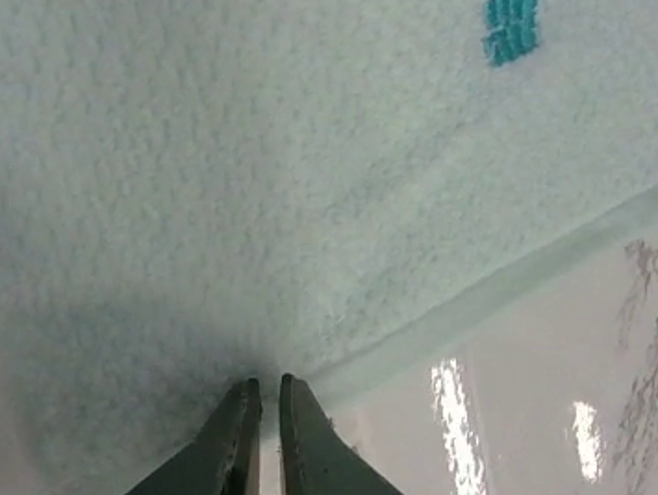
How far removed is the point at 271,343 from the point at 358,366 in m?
0.025

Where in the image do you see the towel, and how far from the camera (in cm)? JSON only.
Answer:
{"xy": [228, 104], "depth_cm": 13.3}

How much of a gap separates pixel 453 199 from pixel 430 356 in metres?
0.039

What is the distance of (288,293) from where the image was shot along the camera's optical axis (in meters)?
0.149

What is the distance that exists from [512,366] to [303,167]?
8.8 centimetres

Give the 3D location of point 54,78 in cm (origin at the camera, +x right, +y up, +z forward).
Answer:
(-4.4, 2.7, 11.7)

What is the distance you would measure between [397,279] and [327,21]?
56 millimetres

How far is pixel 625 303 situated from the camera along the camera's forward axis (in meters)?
0.214

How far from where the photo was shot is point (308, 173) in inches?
5.68

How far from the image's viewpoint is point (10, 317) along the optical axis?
0.122 m

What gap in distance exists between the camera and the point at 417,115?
0.154 metres

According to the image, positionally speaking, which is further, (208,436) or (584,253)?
(584,253)

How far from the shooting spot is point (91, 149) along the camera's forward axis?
0.402 ft

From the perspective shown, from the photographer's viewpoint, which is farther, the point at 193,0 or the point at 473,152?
the point at 473,152

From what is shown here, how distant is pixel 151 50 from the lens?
124mm

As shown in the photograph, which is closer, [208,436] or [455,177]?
[208,436]

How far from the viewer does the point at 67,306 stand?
0.126m

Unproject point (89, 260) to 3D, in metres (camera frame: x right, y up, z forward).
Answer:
(-0.042, -0.002, 0.126)
